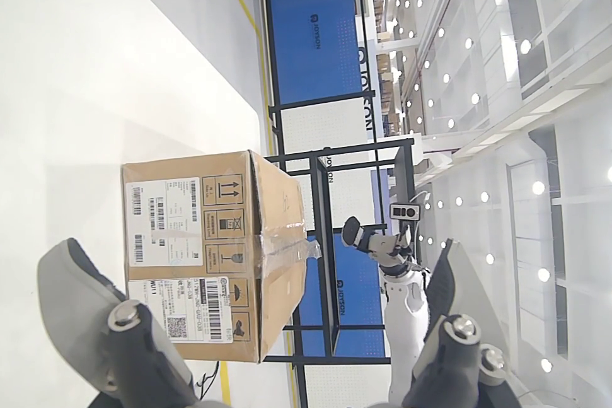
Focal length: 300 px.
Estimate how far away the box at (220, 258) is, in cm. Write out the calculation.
True size ≈ 23.1 cm
Endpoints: (210, 155), (231, 360)
Apparent size = √((231 - 210)² + (360 - 155)²) = 206 px
Distance from the camera = focal length · true size / apparent size = 300 · 23.1 / 206 = 33.6 cm
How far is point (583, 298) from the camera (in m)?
3.62
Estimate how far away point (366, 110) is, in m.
3.21
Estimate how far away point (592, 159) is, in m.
3.44
